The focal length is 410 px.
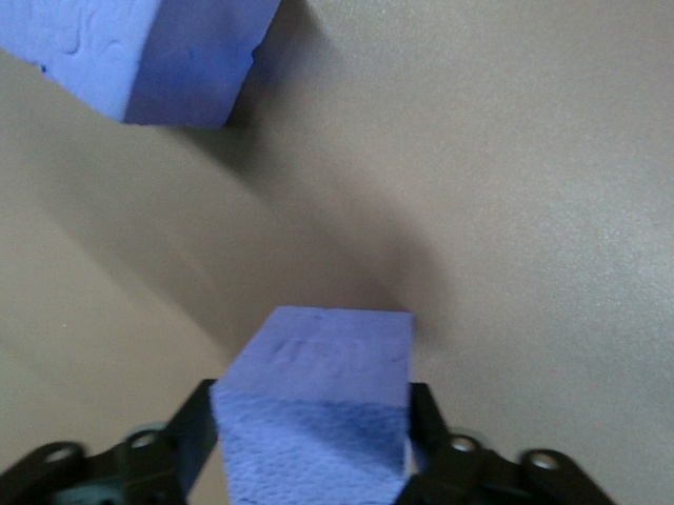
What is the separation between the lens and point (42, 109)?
17.6 centimetres

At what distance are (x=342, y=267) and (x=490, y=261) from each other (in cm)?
5.7

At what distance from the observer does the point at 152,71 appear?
4.16 inches

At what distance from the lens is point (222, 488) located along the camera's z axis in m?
0.222

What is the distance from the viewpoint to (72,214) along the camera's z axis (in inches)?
7.43

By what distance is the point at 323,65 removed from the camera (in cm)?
14.6

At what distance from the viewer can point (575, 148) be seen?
0.448 ft

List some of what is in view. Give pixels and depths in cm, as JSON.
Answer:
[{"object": "purple block", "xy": [317, 390], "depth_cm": 11.7}]

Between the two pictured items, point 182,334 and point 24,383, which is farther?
point 24,383

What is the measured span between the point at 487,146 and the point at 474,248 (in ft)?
0.123

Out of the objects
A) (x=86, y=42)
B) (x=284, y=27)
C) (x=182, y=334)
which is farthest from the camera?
(x=182, y=334)

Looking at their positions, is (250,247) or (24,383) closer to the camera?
(250,247)

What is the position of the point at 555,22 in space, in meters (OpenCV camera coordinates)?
(0.068, -0.074, 0.127)

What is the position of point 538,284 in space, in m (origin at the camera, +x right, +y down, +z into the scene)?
(0.075, 0.010, 0.153)

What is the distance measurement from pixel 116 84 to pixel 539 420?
0.192 meters

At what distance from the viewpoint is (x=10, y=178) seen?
7.48 inches

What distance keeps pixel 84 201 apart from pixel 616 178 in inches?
8.49

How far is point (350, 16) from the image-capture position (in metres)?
0.139
